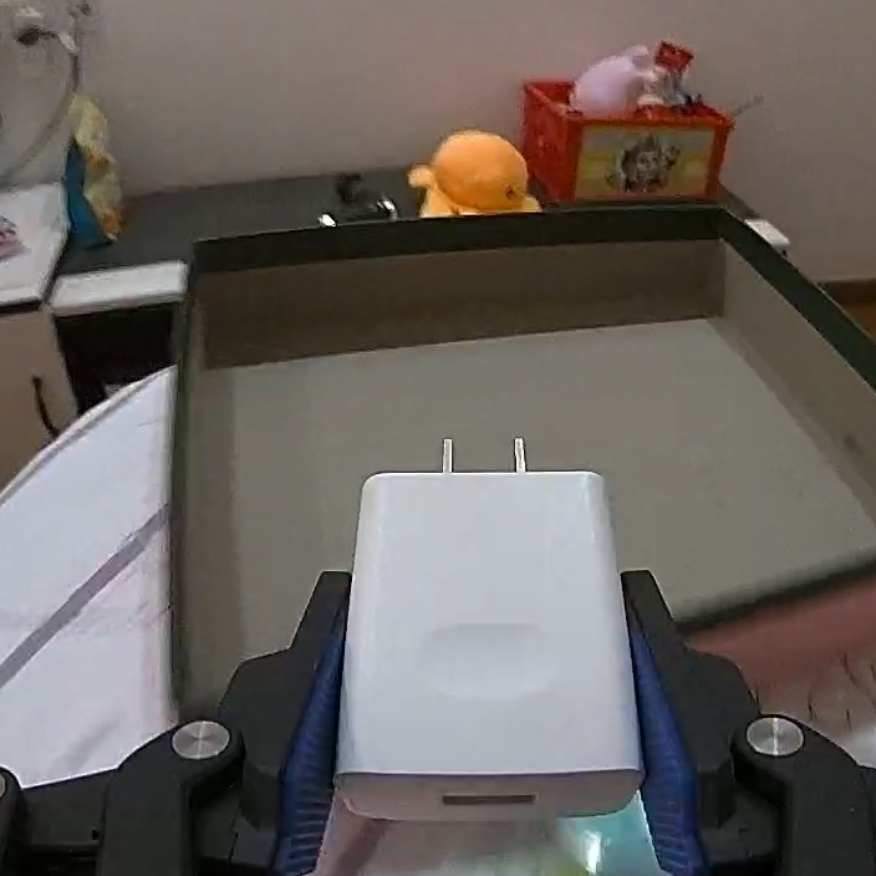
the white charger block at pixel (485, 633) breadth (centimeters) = 4
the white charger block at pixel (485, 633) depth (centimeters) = 10
